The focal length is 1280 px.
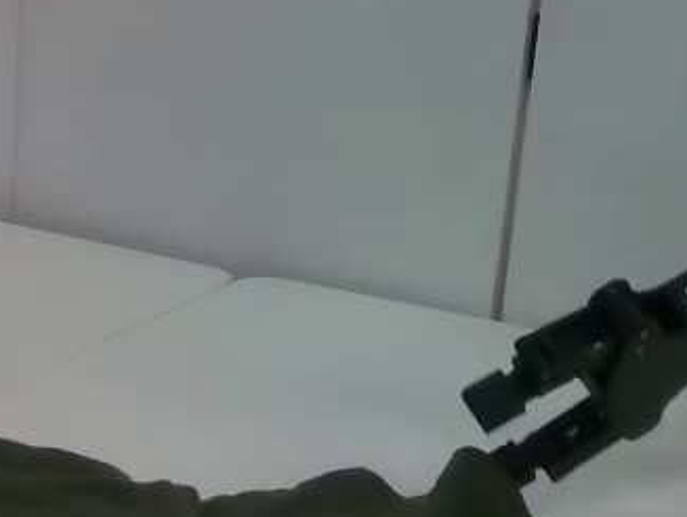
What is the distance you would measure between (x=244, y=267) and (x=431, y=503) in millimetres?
424

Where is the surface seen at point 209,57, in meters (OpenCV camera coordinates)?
(-0.094, -0.140, 0.892)

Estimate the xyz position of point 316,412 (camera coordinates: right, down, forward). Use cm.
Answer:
(-1.4, 7.9, 65.5)

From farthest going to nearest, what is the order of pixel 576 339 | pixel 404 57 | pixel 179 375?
pixel 404 57 → pixel 179 375 → pixel 576 339

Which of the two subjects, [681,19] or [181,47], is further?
[181,47]

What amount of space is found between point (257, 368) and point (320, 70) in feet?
0.796

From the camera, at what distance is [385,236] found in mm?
872

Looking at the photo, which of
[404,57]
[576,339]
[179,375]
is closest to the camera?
[576,339]

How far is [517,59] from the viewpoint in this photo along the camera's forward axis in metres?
0.811

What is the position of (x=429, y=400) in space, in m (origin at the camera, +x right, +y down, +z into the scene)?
(0.046, 0.076, 0.690)

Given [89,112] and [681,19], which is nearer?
[681,19]

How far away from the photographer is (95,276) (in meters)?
0.860

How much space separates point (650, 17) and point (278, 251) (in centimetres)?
30.3

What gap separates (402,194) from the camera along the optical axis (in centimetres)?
86.1

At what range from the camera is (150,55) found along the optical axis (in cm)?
90.9

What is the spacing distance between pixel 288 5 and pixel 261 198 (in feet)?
0.448

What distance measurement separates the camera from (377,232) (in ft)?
2.866

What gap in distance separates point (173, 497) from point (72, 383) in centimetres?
16.1

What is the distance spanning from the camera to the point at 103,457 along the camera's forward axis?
58.3cm

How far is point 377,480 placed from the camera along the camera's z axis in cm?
56.5

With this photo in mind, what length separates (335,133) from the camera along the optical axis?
2.852 feet

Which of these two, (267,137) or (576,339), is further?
(267,137)

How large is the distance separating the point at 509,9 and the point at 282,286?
0.243 metres
